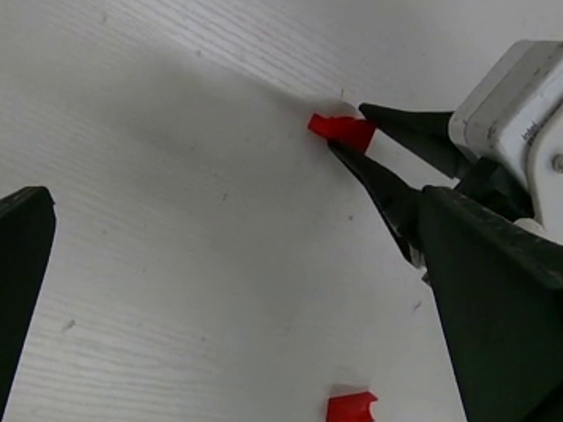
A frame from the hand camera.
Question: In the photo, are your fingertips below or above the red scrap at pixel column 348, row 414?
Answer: Above

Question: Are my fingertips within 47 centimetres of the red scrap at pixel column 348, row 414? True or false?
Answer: True

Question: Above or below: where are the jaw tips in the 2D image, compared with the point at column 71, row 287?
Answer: Above

